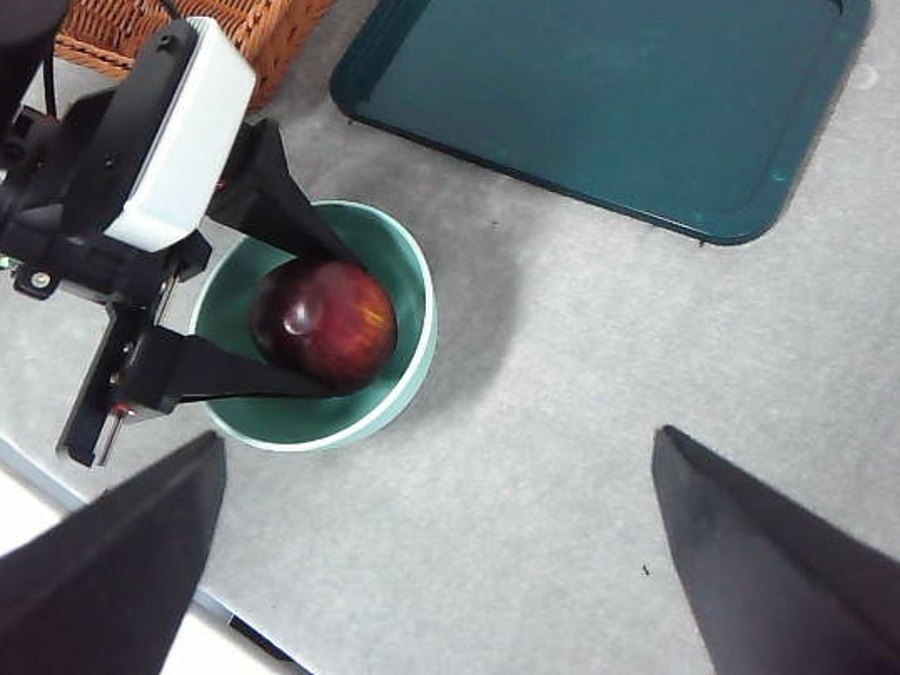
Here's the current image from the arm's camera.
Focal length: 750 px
Nudging the plum sideways with fingers on its right side in the camera's view: away from the gripper or toward the gripper?
A: toward the gripper
B: away from the gripper
Answer: B: away from the gripper
Which edge of the plum, left or right as the camera sees it, should a person grab to hold it at the end nearest the gripper?
A: left
B: right
Answer: B: right
